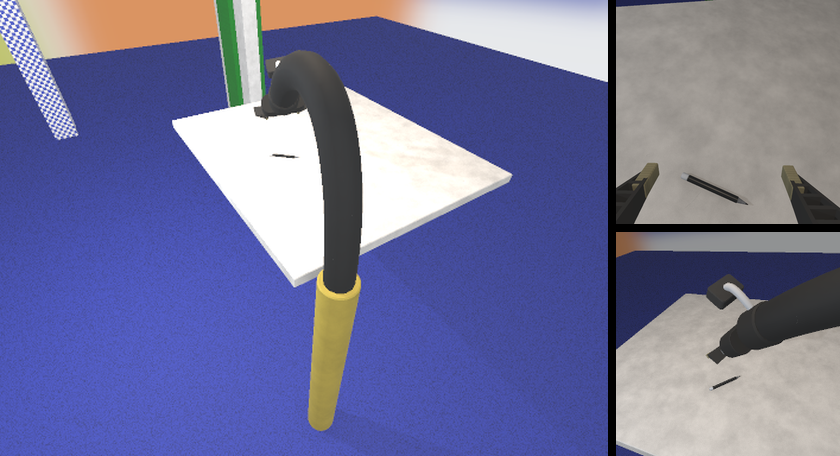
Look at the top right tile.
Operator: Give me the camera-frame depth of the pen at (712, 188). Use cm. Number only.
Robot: 24.4
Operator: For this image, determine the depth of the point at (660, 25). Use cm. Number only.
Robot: 40.5
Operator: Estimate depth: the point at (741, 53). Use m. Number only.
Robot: 0.391
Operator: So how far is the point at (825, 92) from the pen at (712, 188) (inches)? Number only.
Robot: 11.2
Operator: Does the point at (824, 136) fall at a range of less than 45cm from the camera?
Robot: Yes
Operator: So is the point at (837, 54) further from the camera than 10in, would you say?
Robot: Yes
